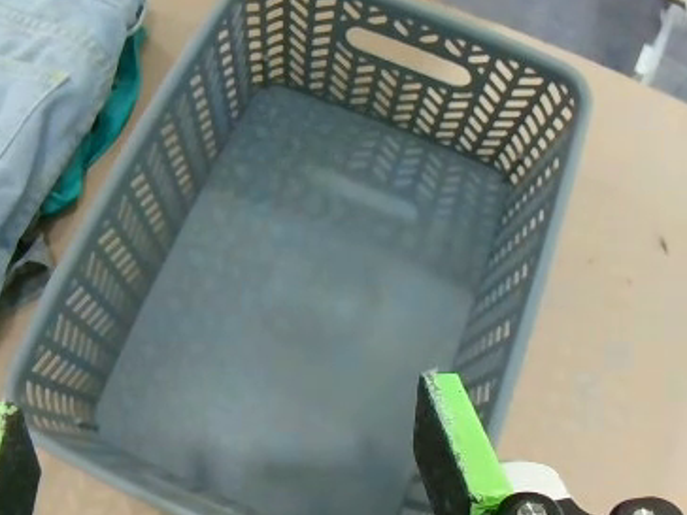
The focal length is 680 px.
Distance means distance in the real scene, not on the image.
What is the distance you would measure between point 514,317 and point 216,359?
0.623 feet

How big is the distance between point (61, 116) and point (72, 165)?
0.165 ft

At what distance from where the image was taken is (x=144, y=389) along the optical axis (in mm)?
410

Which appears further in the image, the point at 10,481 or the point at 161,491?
the point at 161,491

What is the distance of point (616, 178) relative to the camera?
19.41 inches

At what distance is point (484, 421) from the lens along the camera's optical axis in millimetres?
307

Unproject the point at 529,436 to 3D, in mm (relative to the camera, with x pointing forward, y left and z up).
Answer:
(424, -120, -117)

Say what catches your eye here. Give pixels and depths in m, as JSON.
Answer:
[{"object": "teal-green tee", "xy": [108, 127], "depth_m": 0.464}]

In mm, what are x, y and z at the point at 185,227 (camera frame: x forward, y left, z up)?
(450, 105, 20)

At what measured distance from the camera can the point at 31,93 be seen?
0.397m

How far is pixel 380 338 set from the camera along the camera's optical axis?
1.427 feet

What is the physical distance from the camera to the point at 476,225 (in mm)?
467

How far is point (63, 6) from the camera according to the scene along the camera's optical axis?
424 mm

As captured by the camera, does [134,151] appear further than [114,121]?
No

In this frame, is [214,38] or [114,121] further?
[114,121]

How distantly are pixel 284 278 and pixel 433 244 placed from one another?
10.3cm

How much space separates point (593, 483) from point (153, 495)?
0.286 metres

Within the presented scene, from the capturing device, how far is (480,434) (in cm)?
11.1
